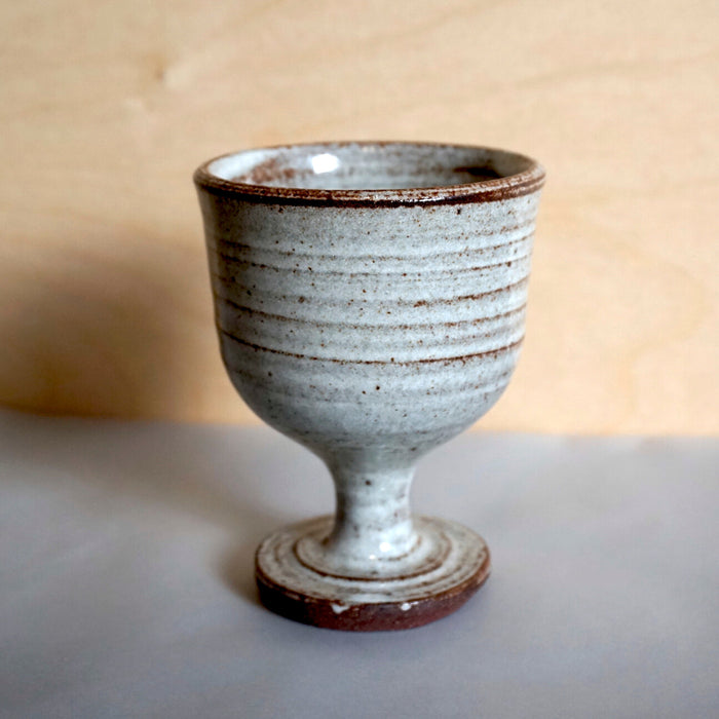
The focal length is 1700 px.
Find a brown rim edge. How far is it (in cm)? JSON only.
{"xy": [378, 196], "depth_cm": 37.9}
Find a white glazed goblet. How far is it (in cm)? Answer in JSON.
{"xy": [372, 348], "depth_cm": 39.2}
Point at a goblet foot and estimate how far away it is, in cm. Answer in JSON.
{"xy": [378, 587], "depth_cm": 42.6}
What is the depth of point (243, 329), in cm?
40.7
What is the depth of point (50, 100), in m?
0.541
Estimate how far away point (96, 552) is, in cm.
45.8
